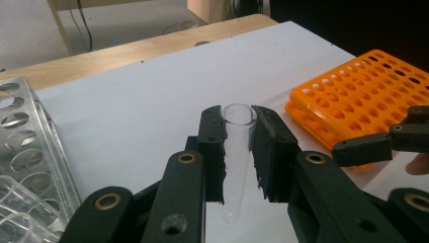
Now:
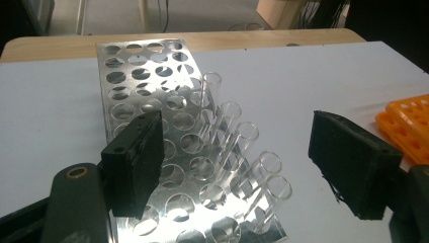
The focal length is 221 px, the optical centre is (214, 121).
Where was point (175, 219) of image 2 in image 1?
out of view
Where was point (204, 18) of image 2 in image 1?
[135, 26]
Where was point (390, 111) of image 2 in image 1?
[292, 100]
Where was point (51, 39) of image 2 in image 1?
out of view
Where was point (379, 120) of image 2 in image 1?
[288, 110]
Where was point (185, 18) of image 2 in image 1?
[114, 30]
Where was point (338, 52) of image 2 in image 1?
[247, 41]
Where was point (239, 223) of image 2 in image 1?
out of view
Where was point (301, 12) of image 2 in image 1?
[229, 1]
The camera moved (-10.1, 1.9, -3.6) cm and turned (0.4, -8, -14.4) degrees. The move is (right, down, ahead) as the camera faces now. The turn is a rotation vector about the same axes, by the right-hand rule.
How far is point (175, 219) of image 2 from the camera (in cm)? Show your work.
Same point in image 1: out of view, so can't triangulate
Depth ≈ 13.9 cm
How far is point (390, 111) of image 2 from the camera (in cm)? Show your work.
Same point in image 1: (292, 100)
Lens distortion: small
Without the rotation = (292, 100) rotated by (-0.4, 8, 14.4) degrees = (331, 126)
Shift in x = 331 - 390 = -59 px
Pixels from centre = 331 - 214 = 117 px
Depth = (focal length · move right - pixels from centre · move ahead) / shift = (221 · (-10.1) - 117 · (-3.6)) / (-59) = (-2232.1 - (-421.2)) / (-59) = -1810.9 / (-59) = 30.7 cm
